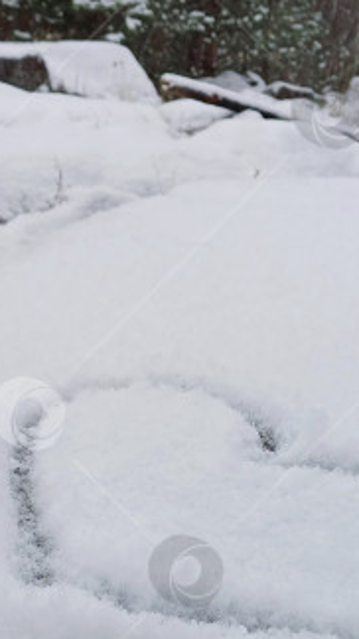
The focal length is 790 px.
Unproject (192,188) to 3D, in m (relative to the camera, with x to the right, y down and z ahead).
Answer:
(0.04, -0.47, 2.83)

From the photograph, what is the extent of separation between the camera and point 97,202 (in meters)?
3.24

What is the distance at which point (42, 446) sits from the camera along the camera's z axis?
1.53m

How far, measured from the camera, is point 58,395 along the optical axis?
1.67 m

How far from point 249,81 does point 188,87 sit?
5382 mm

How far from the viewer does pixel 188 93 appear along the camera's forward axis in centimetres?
755

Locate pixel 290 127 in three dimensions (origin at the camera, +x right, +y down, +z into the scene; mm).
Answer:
(707, -1230, 5064)

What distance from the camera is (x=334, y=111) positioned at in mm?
10658

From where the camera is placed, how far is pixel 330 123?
812cm

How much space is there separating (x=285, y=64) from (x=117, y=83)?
8.76 metres

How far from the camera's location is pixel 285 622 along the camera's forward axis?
117 cm

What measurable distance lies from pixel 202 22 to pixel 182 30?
33cm

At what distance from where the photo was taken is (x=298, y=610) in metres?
1.18

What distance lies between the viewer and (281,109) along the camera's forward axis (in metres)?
7.47

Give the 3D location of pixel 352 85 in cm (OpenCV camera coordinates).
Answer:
(304, -414, 1407)
